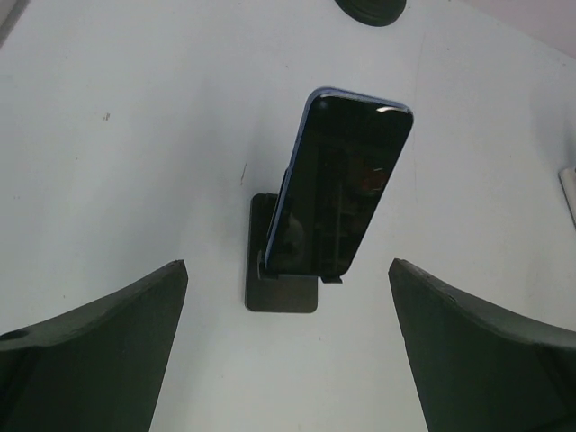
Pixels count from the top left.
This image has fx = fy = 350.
Looking through the camera, the point at (148, 82) is about 359 mm away.
A straight line from the point at (405, 310) to the point at (498, 377) would be 57 mm long.
From the camera, the point at (535, 56) is more distant than the point at (405, 310) by 440 mm.
Compared with the point at (498, 377), the point at (8, 217) is farther from the lens by 222 mm.
Looking at the point at (405, 45) and the point at (274, 257), the one further back is the point at (405, 45).
distance from the point at (148, 82) to the point at (8, 217) is roughly 179 mm
